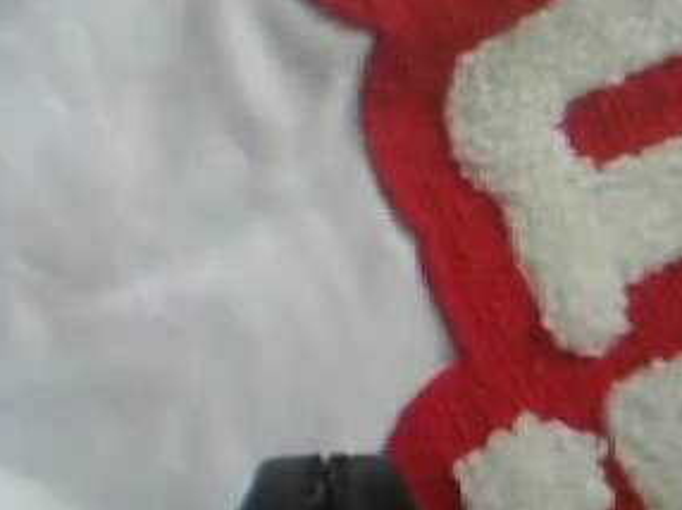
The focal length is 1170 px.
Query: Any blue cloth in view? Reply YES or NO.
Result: NO
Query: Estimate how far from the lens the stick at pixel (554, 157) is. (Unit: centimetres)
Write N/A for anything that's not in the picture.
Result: N/A
Query: What's the range from the camera to the spot at pixel (518, 194)? (Unit: centimetres)
Result: 16.3 cm
Query: Where in the image do you see any letters, and how far from the camera (in centimetres)? Write N/A for anything that's not in the picture.
Result: (654, 189), 16.4 cm
Query: How far away from the viewer does the spot at pixel (490, 477) sit? (Unit: centimetres)
Result: 16.1 cm
